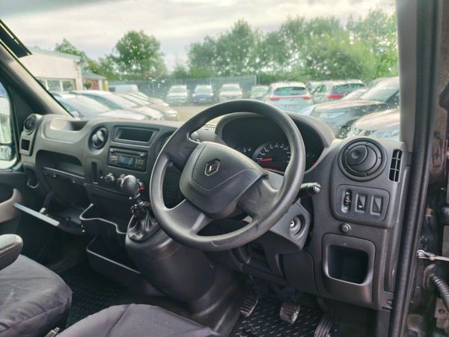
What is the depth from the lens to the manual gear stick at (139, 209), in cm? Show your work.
Edge pixels: (132, 175), (142, 242)
Real size across the line of sight ≈ 22.7 cm
Apparent size = √((142 - 132)² + (242 - 175)²) = 68 px
Focal length ≈ 300 px
Depth = focal length × real size / apparent size = 300 × 22.7 / 68 = 100.1 cm
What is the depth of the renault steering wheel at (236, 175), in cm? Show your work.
Edge pixels: (150, 175), (304, 174)
Real size across the line of sight ≈ 37.0 cm
Apparent size = √((304 - 150)² + (175 - 174)²) = 154 px
Depth = focal length × real size / apparent size = 300 × 37.0 / 154 = 72.1 cm
